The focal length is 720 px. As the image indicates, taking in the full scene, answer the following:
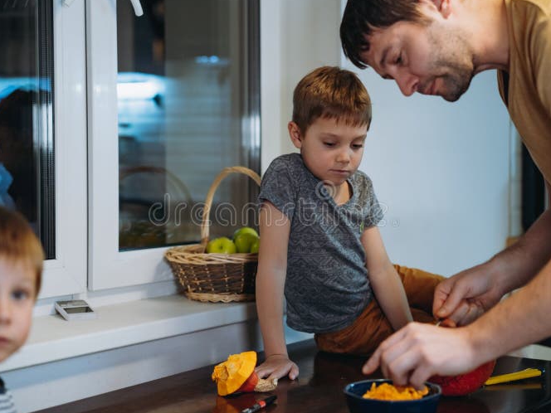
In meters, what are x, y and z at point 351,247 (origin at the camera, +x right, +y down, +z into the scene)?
(0.18, 0.10, 1.70)

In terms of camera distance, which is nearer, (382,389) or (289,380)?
(382,389)

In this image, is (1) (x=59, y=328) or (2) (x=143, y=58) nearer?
(1) (x=59, y=328)

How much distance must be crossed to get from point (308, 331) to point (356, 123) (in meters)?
0.51

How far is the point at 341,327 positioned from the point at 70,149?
2.43ft

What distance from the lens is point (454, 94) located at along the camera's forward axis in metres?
1.22

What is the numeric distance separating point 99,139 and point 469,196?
1.53 meters

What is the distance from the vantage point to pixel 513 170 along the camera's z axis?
9.58ft

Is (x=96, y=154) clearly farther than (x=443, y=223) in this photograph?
No

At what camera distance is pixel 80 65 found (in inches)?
61.6

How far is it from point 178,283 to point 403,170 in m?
0.87

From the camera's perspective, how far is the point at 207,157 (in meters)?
1.96

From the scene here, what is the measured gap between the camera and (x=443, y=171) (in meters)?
2.51

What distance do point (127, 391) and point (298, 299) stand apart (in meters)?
0.49

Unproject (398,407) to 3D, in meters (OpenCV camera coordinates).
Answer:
(0.18, 0.29, 1.03)

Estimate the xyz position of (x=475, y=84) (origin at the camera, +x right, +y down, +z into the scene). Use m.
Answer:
(0.76, -0.46, 2.71)

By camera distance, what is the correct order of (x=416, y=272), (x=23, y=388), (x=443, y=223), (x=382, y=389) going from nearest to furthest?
(x=382, y=389), (x=23, y=388), (x=416, y=272), (x=443, y=223)

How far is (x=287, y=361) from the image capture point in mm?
1487

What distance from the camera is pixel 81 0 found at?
1.56m

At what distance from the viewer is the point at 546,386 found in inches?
54.1

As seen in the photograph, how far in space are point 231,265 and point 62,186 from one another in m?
0.42

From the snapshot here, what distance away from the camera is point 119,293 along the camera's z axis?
1680 mm

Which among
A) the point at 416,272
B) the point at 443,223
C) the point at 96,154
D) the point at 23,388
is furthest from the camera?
the point at 443,223
